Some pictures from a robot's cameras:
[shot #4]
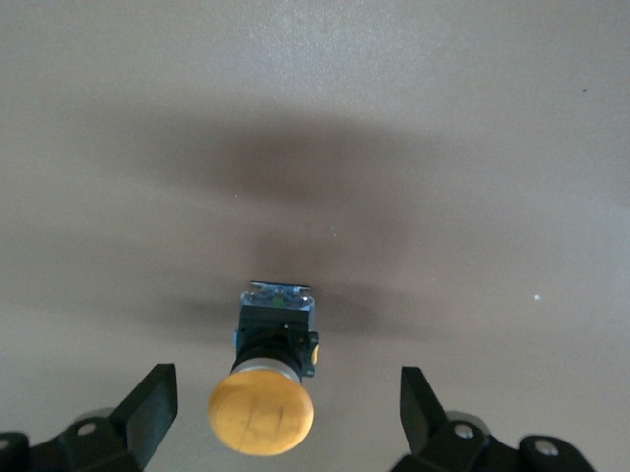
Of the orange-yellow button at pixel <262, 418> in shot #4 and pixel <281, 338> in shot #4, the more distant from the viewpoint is pixel <281, 338> in shot #4.
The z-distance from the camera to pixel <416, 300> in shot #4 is 20cm.
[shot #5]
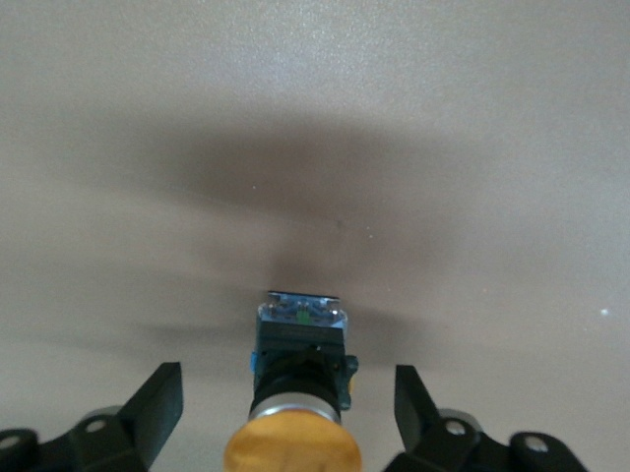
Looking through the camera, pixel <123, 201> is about 15cm away.
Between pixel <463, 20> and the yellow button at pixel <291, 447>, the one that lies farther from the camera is pixel <463, 20>.
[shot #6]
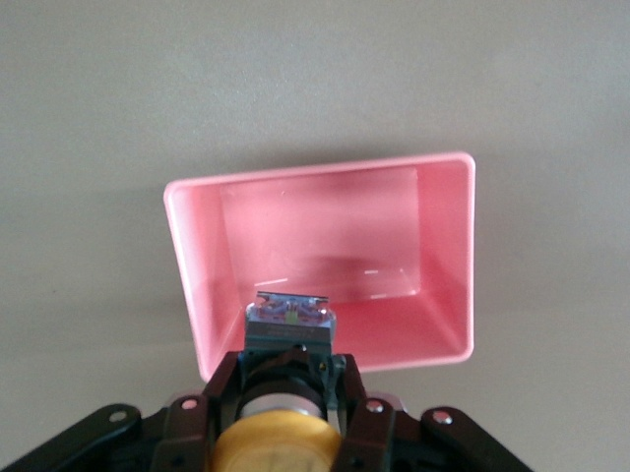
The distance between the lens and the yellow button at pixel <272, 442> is 9cm.
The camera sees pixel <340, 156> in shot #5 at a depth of 15cm.
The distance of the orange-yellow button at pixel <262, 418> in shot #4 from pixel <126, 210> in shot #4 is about 12cm.
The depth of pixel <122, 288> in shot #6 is 26cm.
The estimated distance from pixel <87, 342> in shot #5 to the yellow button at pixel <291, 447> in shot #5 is 12cm.
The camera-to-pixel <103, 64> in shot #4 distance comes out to 16cm.
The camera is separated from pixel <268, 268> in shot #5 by 16cm.
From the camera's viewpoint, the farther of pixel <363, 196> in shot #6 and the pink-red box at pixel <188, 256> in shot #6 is pixel <363, 196> in shot #6.
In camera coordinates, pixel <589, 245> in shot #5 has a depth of 16cm.
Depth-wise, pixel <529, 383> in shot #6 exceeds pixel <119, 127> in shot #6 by 5cm.
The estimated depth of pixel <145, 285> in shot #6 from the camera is 26cm.
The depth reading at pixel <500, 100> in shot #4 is 17cm.
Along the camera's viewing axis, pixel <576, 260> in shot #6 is 26cm out.
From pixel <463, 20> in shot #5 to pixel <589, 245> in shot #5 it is 11cm.
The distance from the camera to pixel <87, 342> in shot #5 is 17cm.
